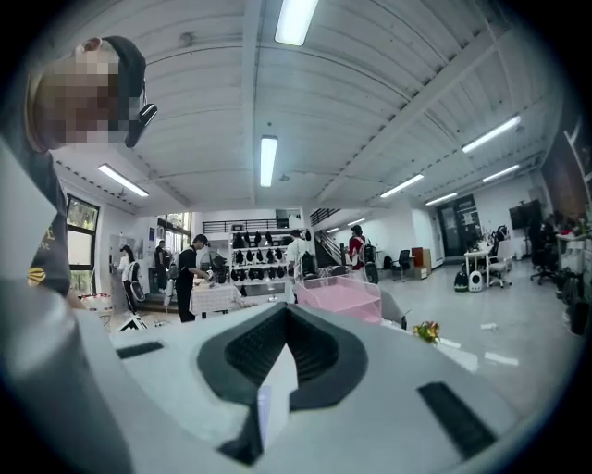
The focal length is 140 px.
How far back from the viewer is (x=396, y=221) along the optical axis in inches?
182.69

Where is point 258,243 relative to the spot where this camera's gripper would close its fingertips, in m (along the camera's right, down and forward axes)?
(-0.722, 0.085, 3.450)

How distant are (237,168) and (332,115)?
200.7 cm

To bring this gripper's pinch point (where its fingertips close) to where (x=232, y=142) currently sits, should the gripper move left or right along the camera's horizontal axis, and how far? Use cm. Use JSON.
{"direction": "left", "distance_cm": 86.7}

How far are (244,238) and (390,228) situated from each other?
5.441m

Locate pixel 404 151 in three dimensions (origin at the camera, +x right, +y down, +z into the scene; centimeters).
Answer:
(243.0, -178.1, 211.3)

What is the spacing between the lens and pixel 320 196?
13.983 ft

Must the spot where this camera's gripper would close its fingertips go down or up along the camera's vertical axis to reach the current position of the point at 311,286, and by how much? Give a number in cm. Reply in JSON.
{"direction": "down", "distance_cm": 22.5}

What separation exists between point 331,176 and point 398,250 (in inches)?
158.74

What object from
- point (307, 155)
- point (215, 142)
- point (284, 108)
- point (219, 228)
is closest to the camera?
point (284, 108)

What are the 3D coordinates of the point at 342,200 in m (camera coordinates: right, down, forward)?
(1.990, -1.328, 4.708)

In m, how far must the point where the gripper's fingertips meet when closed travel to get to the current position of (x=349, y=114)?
2.445

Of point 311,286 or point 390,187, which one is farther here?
point 390,187

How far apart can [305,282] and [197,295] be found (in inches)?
84.37

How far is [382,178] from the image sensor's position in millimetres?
3249

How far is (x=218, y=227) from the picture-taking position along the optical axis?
25.664 ft

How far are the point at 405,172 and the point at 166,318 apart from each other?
288.13 inches

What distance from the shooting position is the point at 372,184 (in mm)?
3639

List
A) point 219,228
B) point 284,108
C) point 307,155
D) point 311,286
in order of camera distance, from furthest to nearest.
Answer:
point 219,228 → point 307,155 → point 284,108 → point 311,286

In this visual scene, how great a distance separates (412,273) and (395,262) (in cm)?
90.1

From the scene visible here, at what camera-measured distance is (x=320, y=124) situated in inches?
67.97

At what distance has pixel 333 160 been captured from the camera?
2.627 meters

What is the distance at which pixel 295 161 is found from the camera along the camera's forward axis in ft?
8.638

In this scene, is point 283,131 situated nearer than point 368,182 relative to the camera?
Yes

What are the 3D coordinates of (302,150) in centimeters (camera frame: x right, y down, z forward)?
(29.3, -159.0, 230.4)

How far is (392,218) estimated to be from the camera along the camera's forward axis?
4785mm

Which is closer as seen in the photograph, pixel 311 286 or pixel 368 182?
pixel 311 286
